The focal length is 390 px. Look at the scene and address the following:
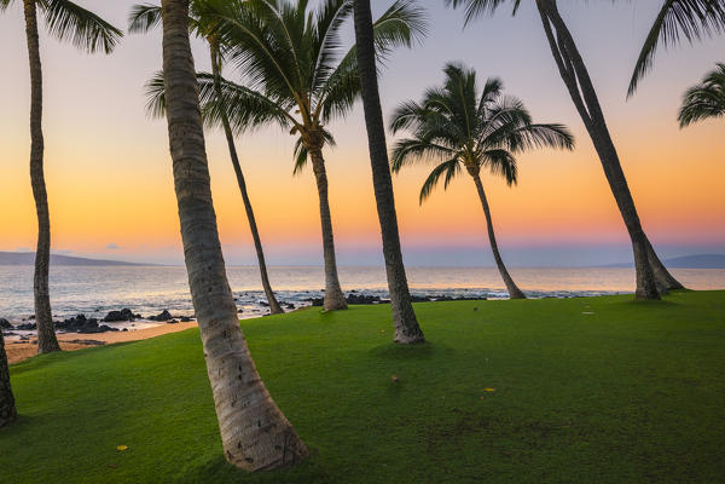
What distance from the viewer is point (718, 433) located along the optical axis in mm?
2982

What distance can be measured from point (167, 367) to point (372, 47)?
6.00 meters

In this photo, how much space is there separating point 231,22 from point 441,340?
996 cm

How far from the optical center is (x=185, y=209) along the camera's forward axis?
280cm

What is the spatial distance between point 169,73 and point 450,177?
58.3 feet

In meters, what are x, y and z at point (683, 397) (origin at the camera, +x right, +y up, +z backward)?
(3.03, -1.47, -3.71)

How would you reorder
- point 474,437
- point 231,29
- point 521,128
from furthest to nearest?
1. point 521,128
2. point 231,29
3. point 474,437

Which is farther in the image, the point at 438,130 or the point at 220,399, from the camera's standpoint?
the point at 438,130

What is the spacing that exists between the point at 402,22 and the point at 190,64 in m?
10.4

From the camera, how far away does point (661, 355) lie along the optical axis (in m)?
5.16

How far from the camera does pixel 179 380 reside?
5215mm

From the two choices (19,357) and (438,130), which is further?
(438,130)

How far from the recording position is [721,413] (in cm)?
334

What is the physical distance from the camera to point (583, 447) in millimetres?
2920

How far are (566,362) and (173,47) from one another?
18.1 ft

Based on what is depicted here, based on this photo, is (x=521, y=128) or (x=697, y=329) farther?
(x=521, y=128)

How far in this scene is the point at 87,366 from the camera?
659cm

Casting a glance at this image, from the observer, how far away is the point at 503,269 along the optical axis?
18422 mm

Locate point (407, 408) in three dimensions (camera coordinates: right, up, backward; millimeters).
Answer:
(443, -1624, -3832)

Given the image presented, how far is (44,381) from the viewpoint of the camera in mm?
5629

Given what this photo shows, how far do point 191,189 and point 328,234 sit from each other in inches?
365

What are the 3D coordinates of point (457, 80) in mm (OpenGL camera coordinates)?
(4577, 7784, -18922)

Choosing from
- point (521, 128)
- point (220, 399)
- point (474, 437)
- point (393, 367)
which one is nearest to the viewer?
point (220, 399)
